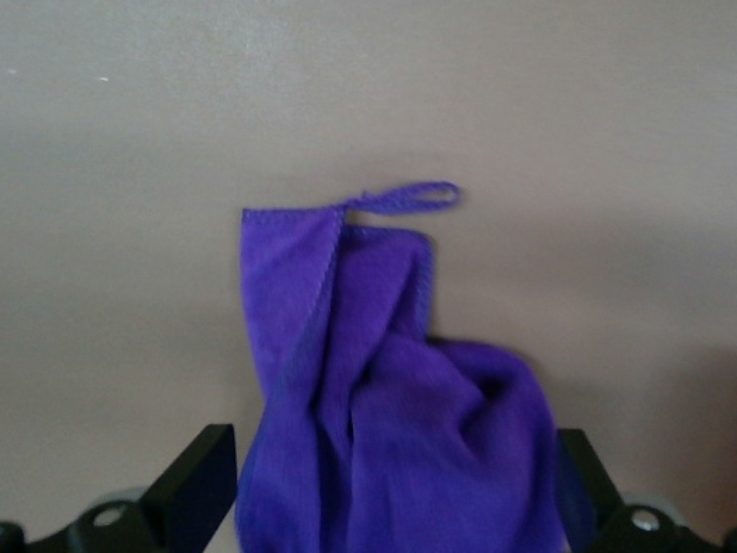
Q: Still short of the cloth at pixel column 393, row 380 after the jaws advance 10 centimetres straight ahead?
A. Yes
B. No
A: B
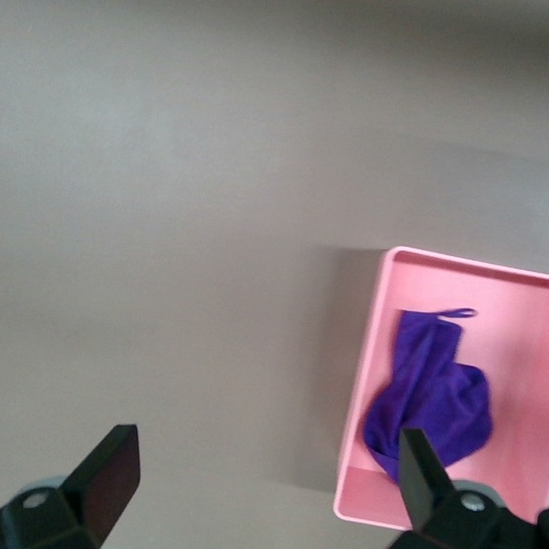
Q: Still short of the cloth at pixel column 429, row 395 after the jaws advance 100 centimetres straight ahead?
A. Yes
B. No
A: B
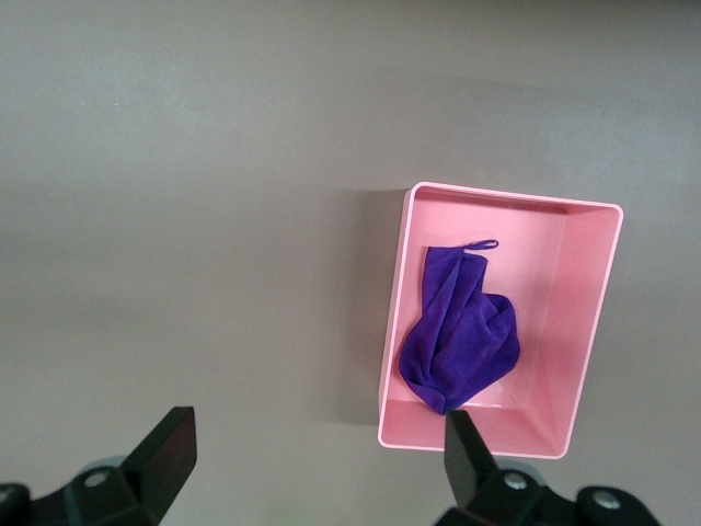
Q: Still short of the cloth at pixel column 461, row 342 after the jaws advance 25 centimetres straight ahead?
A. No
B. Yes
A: B
